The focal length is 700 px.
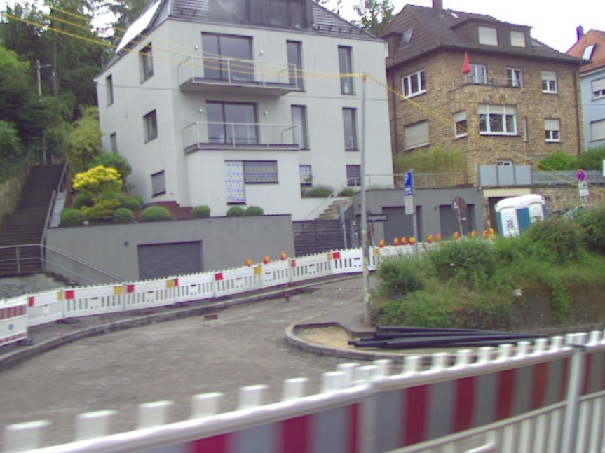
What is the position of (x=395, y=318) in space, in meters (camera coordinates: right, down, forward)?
(2.20, 2.17, 17.43)

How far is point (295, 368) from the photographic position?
45.9 ft

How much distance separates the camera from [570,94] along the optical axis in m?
48.6

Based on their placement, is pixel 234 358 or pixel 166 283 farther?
pixel 166 283

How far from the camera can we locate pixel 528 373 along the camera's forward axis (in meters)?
13.5

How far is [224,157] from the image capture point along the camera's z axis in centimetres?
3138

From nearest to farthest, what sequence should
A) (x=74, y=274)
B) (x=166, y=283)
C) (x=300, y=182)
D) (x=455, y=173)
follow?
1. (x=166, y=283)
2. (x=74, y=274)
3. (x=300, y=182)
4. (x=455, y=173)

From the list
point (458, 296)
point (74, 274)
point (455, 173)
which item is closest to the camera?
point (458, 296)

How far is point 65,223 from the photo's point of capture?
26.7 m

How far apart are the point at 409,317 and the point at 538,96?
33.3 m

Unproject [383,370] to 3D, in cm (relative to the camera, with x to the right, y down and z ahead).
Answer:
(157, 275, 1413)

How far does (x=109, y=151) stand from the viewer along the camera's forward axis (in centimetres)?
3373

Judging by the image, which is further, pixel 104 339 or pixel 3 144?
pixel 3 144

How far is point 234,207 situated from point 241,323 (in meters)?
9.67

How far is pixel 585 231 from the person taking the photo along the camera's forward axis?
2299 cm

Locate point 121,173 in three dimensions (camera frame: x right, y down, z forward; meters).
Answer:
(-9.04, -2.57, 34.06)

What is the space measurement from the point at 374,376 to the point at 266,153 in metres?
20.7

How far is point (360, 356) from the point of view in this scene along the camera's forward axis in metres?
14.9

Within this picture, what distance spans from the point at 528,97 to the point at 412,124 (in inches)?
293

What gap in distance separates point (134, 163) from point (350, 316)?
20462 mm

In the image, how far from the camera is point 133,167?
1402 inches

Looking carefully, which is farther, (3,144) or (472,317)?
(3,144)

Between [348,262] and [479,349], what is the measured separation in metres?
13.3
